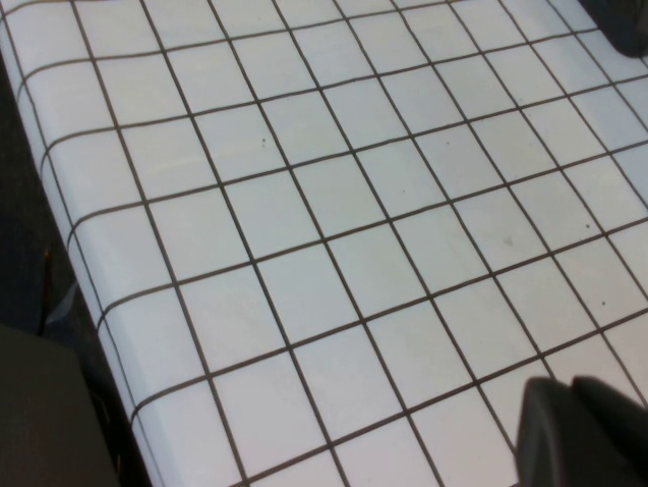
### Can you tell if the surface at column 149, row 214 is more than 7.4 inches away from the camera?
Yes.

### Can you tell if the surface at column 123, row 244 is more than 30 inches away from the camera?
No.

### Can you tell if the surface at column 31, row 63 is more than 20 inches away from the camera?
No.

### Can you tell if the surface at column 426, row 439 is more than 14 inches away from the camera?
No.

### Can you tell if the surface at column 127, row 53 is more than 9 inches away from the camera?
Yes.

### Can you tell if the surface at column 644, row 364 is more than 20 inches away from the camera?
No.

